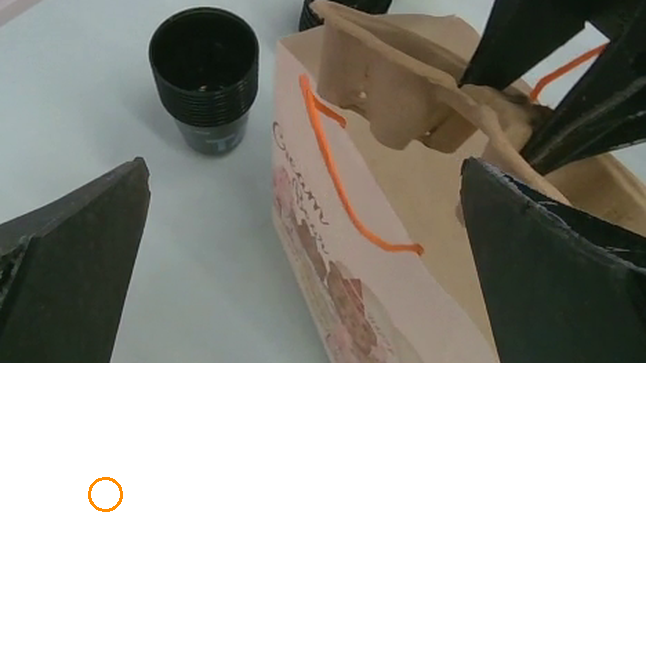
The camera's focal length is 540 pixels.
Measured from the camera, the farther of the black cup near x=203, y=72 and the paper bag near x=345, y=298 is the black cup.
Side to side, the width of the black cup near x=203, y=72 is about 8.2 cm.
